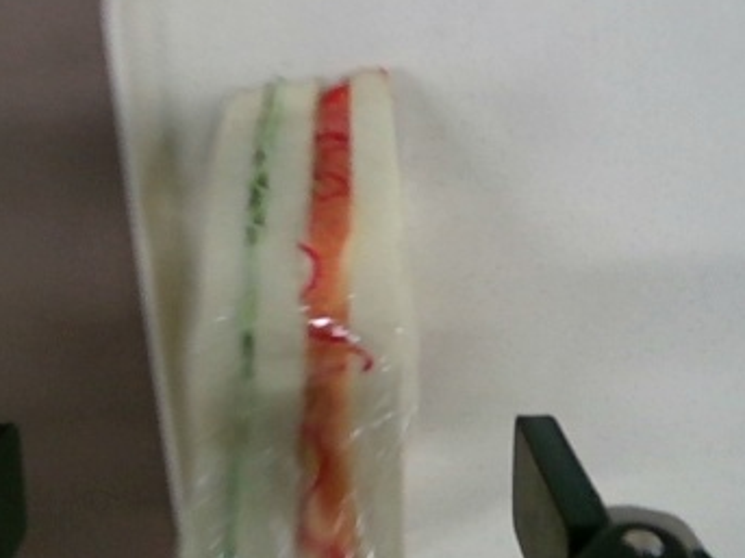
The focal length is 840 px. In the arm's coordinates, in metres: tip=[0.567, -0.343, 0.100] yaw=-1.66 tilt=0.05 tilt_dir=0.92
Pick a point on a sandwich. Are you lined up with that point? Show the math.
Sandwich: pixel (296, 387)
Spot straight below the gripper: (331, 368)
Offset right in the image: about -0.009 m
Offset up in the image: about -0.004 m
Image right, in the arm's axes = (cos(yaw), sin(yaw)) = (cos(-1.66), sin(-1.66)) = (-0.089, -0.996)
Image up, in the arm's axes = (-sin(yaw), cos(yaw)) = (0.996, -0.089)
Move = offset right * image right + offset up * image up = -0.009 * (-0.089, -0.996) + (-0.004) * (0.996, -0.089) = (-0.003, 0.009) m
New position = tip + move = (0.567, -0.343) + (-0.003, 0.009) = (0.564, -0.334) m
Length of the move = sqrt((-0.003)^2 + 0.009^2) = 0.009 m
Lined up (within 0.02 m)? 0.009 < 0.02, so yes
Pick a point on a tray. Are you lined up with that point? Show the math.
Tray: pixel (722, 187)
Spot straight below the gripper: (331, 368)
Offset right in the image: about 0.112 m
Offset up in the image: about 0.029 m
Image right, in the arm's axes = (cos(yaw), sin(yaw)) = (cos(-1.66), sin(-1.66)) = (-0.089, -0.996)
Image up, in the arm's axes = (-sin(yaw), cos(yaw)) = (0.996, -0.089)
Move = offset right * image right + offset up * image up = 0.112 * (-0.089, -0.996) + 0.029 * (0.996, -0.089) = (0.019, -0.114) m
New position = tip + move = (0.567, -0.343) + (0.019, -0.114) = (0.586, -0.457) m
Length of the move = sqrt(0.019^2 + (-0.114)^2) = 0.116 m
Lined up (within 0.02 m)? 0.116 >= 0.02, so no
